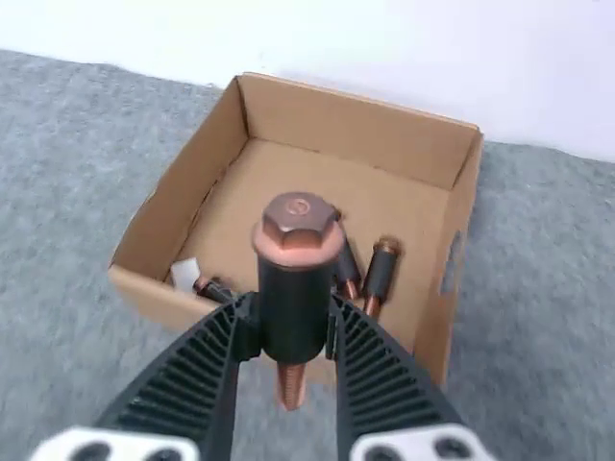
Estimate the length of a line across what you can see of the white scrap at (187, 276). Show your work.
Physical span ≈ 2.0 cm
Opposite edges: (172, 280), (200, 273)
Apparent span = √((200 − 172)² + (280 − 273)²) = 29 px
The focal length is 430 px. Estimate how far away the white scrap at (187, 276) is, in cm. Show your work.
Distance = focal length × physical span ÷ apparent span = 430 × 2.0 ÷ 29 = 29.7 cm
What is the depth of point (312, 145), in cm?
37.5
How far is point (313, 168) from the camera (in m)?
0.372
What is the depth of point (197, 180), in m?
0.323
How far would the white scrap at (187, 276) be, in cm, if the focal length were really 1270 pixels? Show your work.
Distance = focal length × physical span ÷ apparent span = 1270 × 2.0 ÷ 29 = 87.6 cm
